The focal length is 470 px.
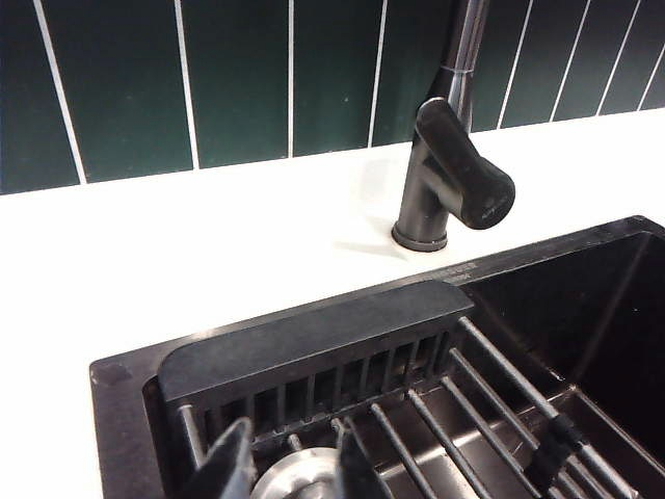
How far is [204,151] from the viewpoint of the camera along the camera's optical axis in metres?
0.36

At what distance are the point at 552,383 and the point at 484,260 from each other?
22.3 cm

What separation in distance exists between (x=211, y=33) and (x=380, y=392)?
10.90 inches

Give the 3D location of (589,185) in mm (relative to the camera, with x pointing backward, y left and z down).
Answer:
(-534, -279, -73)

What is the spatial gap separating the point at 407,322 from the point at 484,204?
3.70 inches

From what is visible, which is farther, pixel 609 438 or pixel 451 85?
pixel 609 438

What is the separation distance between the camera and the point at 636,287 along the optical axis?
0.46 metres

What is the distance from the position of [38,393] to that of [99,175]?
0.510ft

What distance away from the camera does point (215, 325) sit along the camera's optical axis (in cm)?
30.6

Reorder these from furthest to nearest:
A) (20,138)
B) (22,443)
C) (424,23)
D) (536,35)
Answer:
(536,35) > (424,23) > (20,138) > (22,443)

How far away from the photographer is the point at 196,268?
1.168 feet

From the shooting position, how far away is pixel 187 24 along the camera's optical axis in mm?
315

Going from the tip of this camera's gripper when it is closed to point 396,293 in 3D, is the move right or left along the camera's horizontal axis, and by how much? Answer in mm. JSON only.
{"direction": "right", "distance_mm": 49}

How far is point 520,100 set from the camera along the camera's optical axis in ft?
1.60

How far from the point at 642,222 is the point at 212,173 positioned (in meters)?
0.40

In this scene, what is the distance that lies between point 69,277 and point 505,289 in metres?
0.33

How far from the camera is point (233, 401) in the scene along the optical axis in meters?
0.28

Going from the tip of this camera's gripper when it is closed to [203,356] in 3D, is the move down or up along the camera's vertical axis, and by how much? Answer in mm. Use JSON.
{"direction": "down", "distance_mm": 23}

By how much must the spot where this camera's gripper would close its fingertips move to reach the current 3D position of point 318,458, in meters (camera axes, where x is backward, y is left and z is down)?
(-0.196, 0.005, 0.090)

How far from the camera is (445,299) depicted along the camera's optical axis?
33.6 cm

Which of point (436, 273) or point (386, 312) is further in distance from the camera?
point (436, 273)

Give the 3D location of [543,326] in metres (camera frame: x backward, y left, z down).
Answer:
(-0.449, -0.192, 0.072)

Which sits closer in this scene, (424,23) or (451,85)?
(451,85)

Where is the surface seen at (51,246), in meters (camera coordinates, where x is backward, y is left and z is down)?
(-0.342, 0.209, -0.003)

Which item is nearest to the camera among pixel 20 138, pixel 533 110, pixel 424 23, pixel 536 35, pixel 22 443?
pixel 22 443

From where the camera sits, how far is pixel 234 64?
33.9cm

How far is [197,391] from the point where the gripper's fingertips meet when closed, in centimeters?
17.9
